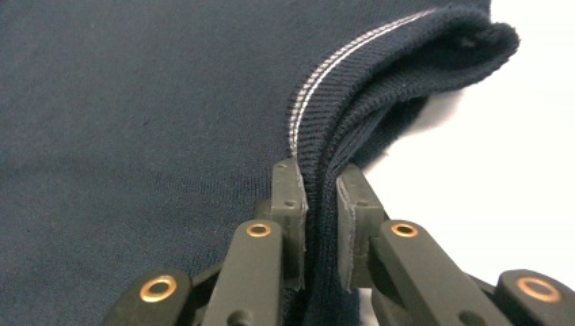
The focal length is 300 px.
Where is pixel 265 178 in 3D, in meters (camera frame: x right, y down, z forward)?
(-0.008, 0.006, 0.114)

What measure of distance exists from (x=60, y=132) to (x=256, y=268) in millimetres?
188

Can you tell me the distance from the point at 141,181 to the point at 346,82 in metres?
0.11

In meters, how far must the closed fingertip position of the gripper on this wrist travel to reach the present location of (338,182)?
0.02

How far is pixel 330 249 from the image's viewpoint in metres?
0.09

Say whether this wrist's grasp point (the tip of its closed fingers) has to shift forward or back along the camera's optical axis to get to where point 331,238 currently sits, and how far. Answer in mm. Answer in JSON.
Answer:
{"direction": "back", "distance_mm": 23}

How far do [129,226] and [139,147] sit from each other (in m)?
0.04

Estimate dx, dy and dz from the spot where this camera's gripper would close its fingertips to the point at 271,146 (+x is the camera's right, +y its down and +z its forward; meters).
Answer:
(-0.015, -0.013, 0.010)

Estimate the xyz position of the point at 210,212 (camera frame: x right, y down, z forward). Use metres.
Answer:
(-0.031, 0.020, 0.121)

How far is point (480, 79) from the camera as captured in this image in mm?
105

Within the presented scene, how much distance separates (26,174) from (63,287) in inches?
3.42

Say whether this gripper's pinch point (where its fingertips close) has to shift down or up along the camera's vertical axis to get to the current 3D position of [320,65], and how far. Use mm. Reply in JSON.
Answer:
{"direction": "up", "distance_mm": 44}

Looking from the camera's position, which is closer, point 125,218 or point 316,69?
point 316,69

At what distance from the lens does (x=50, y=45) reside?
0.23 meters

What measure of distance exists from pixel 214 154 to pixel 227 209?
28 millimetres

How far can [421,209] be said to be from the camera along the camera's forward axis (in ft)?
0.38

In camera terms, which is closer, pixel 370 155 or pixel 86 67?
pixel 370 155

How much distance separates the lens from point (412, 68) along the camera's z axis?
0.357 ft

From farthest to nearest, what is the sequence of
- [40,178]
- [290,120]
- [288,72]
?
[40,178] > [288,72] > [290,120]

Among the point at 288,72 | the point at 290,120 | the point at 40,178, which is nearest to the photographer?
the point at 290,120

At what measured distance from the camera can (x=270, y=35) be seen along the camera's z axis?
16.2 cm

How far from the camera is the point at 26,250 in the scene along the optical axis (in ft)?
0.50

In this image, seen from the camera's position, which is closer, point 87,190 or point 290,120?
point 290,120

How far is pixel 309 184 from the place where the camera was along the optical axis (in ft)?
0.30

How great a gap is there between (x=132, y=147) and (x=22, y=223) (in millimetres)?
77

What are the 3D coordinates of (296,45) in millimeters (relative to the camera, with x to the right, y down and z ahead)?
(5, -59, 147)

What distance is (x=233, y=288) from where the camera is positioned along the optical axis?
0.174ft
